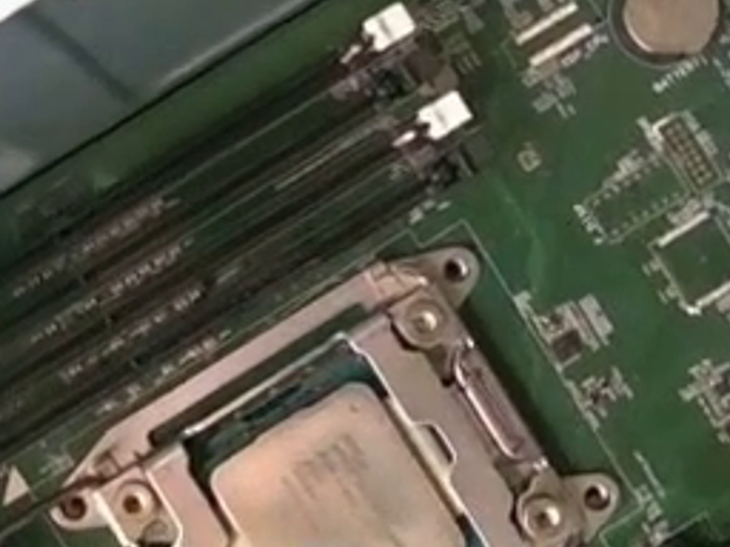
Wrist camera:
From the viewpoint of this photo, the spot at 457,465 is 23.6 centimeters away.
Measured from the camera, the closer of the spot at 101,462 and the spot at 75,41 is the spot at 75,41.
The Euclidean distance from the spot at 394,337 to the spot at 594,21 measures 7.9 centimeters.
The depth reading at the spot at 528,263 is 24.3 centimeters.
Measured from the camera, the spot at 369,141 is 23.5 centimeters away.
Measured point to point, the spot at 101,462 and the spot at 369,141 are 8.6 centimeters apart.
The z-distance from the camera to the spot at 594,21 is 24.1 centimeters.
